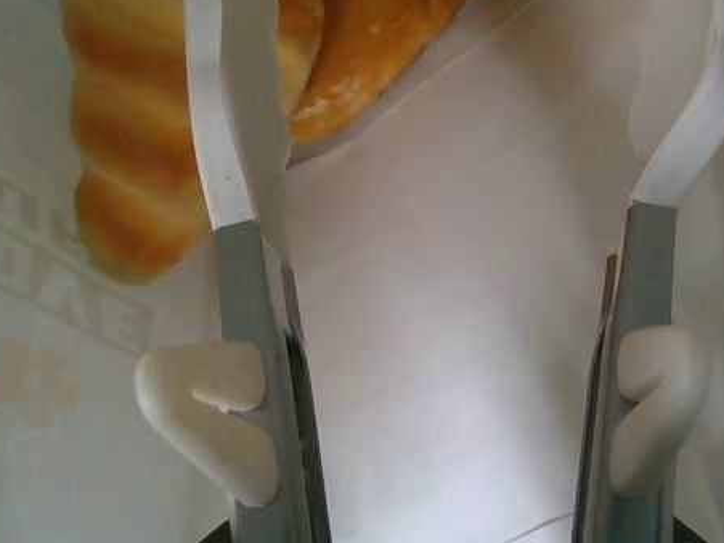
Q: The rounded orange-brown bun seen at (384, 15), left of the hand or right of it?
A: Left
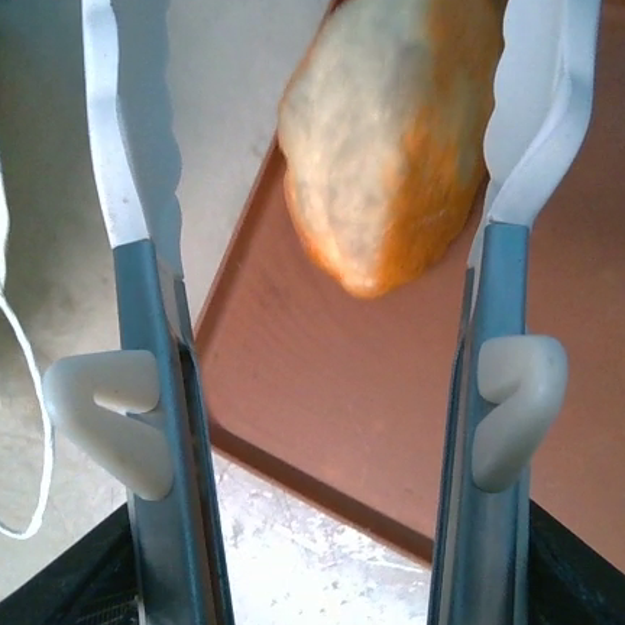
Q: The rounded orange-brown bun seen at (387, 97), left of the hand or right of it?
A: Right
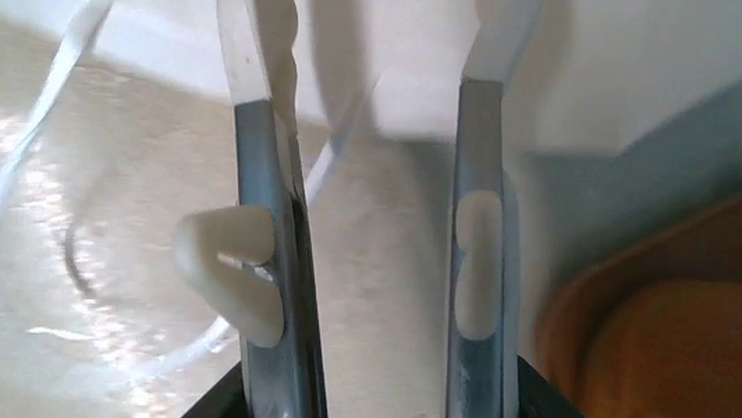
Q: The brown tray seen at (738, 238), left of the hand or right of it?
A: Right
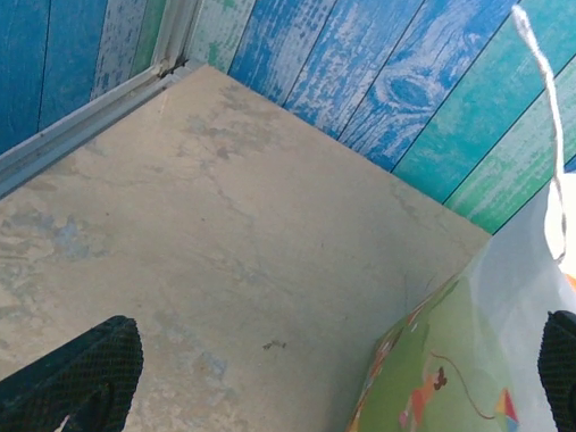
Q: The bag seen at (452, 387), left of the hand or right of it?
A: Right
